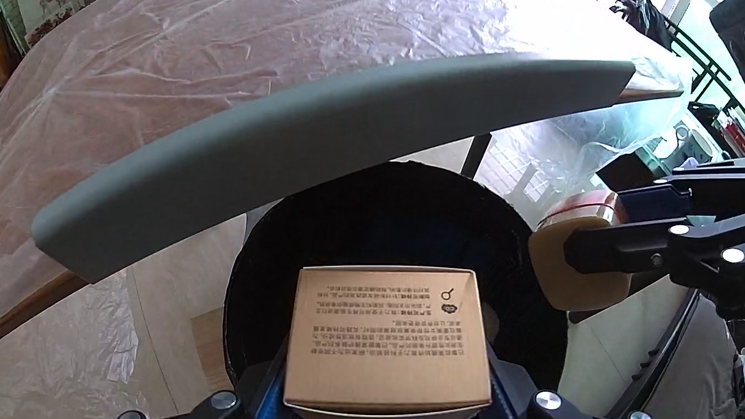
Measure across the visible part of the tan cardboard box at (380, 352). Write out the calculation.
True size ~ 5.6 cm
Opposite edges: (287, 352), (486, 352)
Apparent size = 486 - 287 = 199 px
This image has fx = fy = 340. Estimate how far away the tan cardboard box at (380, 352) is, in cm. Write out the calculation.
Depth = focal length * true size / apparent size = 340 * 5.6 / 199 = 9.6 cm
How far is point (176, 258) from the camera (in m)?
0.964
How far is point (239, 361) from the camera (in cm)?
18.2
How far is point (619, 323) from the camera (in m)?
0.951
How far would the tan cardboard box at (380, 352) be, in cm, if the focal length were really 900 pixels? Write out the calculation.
Depth = focal length * true size / apparent size = 900 * 5.6 / 199 = 25.3 cm
